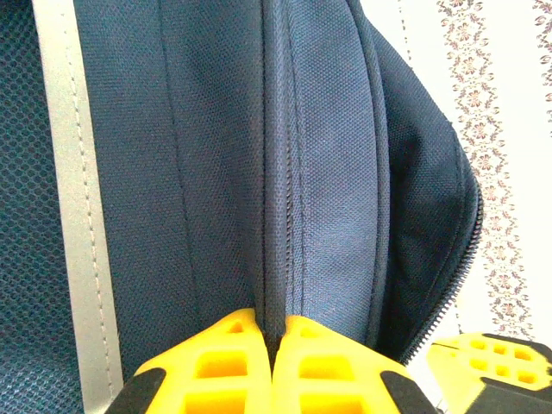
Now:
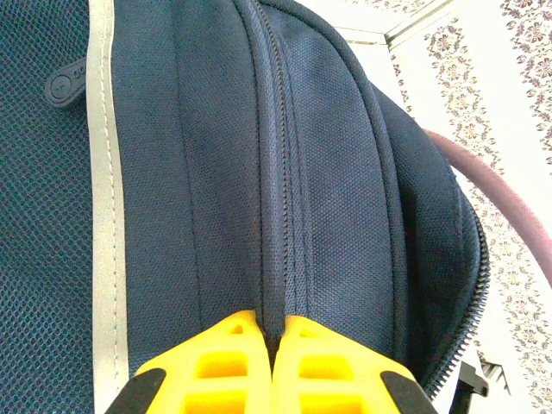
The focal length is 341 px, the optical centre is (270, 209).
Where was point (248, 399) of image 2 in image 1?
on the gripper
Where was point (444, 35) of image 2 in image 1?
out of view
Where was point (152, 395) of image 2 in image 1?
on the gripper
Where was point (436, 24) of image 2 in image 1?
out of view
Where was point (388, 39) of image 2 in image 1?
out of view
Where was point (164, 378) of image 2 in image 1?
on the gripper
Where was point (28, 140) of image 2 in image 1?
out of view
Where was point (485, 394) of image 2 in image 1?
out of view
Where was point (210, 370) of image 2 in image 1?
on the gripper
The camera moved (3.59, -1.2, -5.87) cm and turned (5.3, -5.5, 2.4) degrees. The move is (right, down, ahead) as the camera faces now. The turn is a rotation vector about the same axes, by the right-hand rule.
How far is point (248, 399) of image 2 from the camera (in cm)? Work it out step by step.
In image 1: it moves with the camera, so can't triangulate
Estimated depth ≈ 5.5 cm
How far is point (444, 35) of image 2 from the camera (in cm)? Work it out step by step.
In image 1: out of view, so can't triangulate
Estimated depth ≈ 64.9 cm
